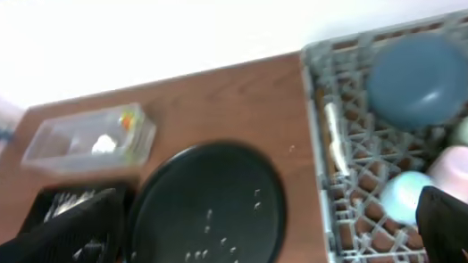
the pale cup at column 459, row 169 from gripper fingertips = 17 inches
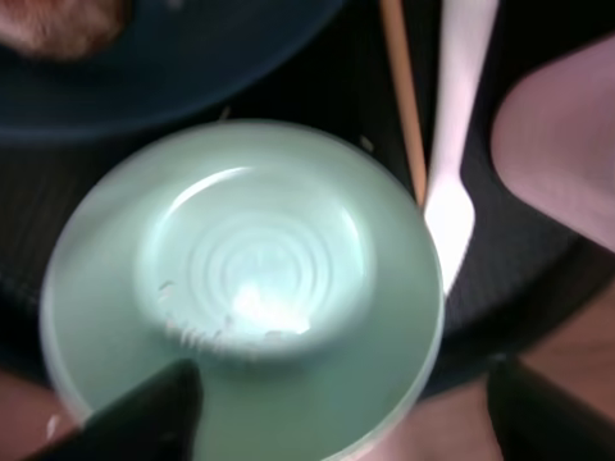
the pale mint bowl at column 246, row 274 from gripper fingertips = 3 inches
